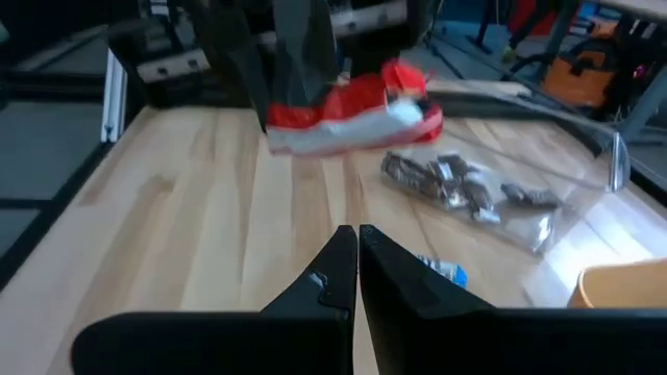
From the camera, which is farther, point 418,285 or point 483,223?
point 483,223

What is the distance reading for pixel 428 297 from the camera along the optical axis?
64mm

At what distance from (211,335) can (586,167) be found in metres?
0.62

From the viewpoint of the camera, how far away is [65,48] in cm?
298.3

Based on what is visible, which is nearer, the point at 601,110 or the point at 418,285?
the point at 418,285

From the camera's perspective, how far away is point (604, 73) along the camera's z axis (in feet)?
7.74

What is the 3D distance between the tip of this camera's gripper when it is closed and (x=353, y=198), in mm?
295

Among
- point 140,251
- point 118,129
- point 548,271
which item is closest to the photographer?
point 140,251

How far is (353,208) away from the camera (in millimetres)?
388

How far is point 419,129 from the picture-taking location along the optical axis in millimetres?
116

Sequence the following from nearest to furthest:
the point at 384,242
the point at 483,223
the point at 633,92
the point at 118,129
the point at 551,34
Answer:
the point at 384,242
the point at 483,223
the point at 118,129
the point at 633,92
the point at 551,34

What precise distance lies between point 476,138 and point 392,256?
1.728 feet

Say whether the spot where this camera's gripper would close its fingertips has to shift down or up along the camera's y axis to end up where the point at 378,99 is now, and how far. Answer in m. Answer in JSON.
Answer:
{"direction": "up", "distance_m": 0.048}

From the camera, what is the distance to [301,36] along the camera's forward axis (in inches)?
6.97

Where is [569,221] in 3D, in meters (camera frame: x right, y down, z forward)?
(0.284, 0.043, 0.403)

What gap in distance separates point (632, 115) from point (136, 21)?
3.17 metres

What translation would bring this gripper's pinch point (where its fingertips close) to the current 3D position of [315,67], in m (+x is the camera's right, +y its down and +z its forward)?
(-0.020, -0.089, 0.094)

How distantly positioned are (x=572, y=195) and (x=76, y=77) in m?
0.74

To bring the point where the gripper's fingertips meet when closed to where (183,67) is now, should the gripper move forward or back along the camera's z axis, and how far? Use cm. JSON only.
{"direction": "forward", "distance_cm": 10.0}

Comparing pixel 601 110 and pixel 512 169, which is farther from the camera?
pixel 601 110

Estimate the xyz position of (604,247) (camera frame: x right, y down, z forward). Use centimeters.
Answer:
(30.5, 6.9, 37.6)

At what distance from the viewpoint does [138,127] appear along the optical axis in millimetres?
484

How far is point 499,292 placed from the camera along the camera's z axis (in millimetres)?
315

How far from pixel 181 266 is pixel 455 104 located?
51.5 centimetres

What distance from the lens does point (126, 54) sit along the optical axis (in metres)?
0.20

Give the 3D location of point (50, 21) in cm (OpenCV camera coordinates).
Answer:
(-236.3, -137.8, 283.6)

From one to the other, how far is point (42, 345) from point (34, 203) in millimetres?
182
